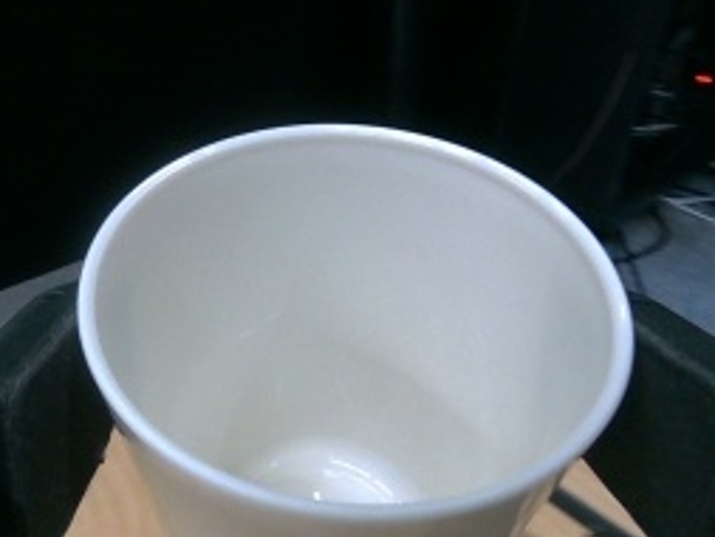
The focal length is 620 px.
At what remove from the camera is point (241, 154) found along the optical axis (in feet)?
0.320

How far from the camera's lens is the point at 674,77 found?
5.647ft

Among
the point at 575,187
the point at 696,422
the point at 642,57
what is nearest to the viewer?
the point at 696,422

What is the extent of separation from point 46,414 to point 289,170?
0.056 m

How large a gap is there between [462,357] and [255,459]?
0.060 meters

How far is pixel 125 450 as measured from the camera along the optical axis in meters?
0.353

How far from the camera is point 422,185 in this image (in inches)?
4.20

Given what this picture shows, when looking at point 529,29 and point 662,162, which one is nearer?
point 529,29

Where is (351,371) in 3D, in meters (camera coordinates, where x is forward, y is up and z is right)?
(0.140, -0.023, -0.002)

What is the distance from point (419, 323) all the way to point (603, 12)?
1.318 metres

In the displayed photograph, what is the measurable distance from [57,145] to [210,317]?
0.836m

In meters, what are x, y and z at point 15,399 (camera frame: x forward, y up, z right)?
(0.060, -0.014, -0.036)

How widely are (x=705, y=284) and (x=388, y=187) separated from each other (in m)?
1.591

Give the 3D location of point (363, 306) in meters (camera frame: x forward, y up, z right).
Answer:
(0.129, -0.008, 0.001)

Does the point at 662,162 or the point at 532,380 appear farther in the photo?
the point at 662,162

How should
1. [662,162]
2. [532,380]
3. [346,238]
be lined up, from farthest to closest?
1. [662,162]
2. [346,238]
3. [532,380]

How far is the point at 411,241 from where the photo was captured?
4.52 inches

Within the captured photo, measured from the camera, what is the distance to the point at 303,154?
0.104 meters

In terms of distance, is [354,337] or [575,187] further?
[575,187]

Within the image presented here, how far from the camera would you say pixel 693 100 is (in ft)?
5.511

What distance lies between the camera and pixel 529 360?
99 millimetres

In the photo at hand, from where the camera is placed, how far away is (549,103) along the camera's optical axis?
136.5cm

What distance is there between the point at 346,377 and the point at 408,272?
0.114 ft
